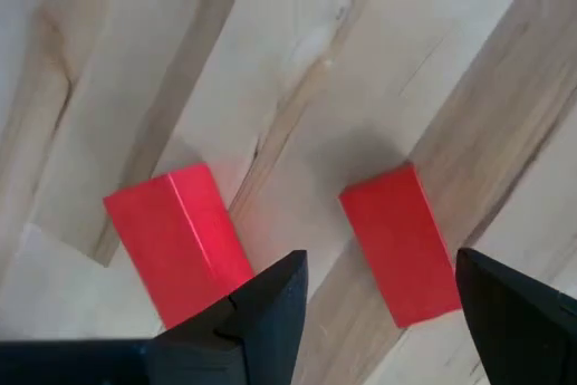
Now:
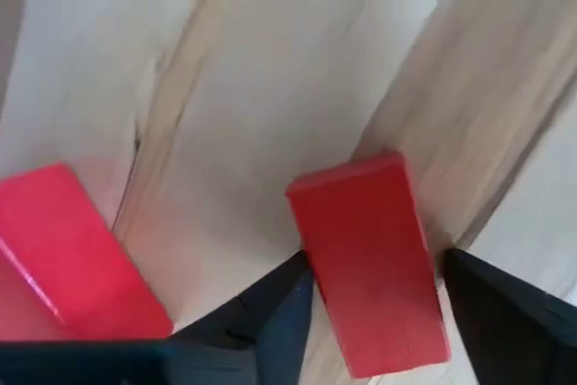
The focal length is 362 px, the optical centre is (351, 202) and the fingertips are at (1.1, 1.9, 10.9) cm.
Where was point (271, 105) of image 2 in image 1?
[348, 133]
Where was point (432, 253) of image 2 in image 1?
[447, 244]
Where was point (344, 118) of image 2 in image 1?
[396, 141]
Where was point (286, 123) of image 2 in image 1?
[356, 144]
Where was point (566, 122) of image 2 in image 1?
[545, 158]
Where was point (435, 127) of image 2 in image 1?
[458, 152]
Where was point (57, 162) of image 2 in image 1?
[201, 163]
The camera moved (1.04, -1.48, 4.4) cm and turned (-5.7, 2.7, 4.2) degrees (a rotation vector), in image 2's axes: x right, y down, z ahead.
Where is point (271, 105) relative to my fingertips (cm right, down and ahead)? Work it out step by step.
Same point in image 1: (348, 133)
Lens distortion: small
Corrected for the turn = (348, 133) rotated by (5.7, -2.7, -4.2) degrees = (324, 96)
Disparity in x = 324 - 271 = 53 px
Pixels from centre = 324 - 351 = -27 px
Depth = (focal length * move right - pixels from centre * move ahead) / disparity = (362 * 1.04 - (-27) * 4.4) / 53 = (376.48 - (-118.8)) / 53 = 495.28 / 53 = 9.3 cm
Right of the camera = (x - centre x) * depth / focal length = (271 - 351) * 9.3 / 362 = -2.1 cm
Down from the camera = (y - centre y) * depth / focal length = (105 - 202) * 9.3 / 362 = -2.5 cm
From the fingertips = (right, down, depth) - fingertips = (-2.1, -2.5, 9.3) - (1.1, 1.9, 10.9) = (-3.2, -4.4, -1.6) cm
If I closed now, would that point be between the fingertips? no
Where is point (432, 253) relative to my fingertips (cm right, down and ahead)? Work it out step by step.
Same point in image 1: (447, 244)
Lens distortion: small
Corrected for the turn = (447, 244) rotated by (5.7, -2.7, -4.2) degrees = (430, 201)
Disparity in y = 201 - 253 = -52 px
Pixels from centre = 201 - 202 = -1 px
Depth = (focal length * move down - pixels from centre * move ahead) / disparity = (362 * (-1.48) - (-1) * 4.4) / (-52) = (-535.76 - (-4.4)) / (-52) = -531.36 / (-52) = 10.2 cm
Right of the camera = (x - centre x) * depth / focal length = (432 - 351) * 10.2 / 362 = 2.3 cm
Down from the camera = (y - centre y) * depth / focal length = (253 - 202) * 10.2 / 362 = 1.4 cm
From the fingertips = (right, down, depth) - fingertips = (2.3, 1.4, 10.2) - (1.1, 1.9, 10.9) = (1.2, -0.5, -0.7) cm
If I closed now, would that point be between the fingertips? yes
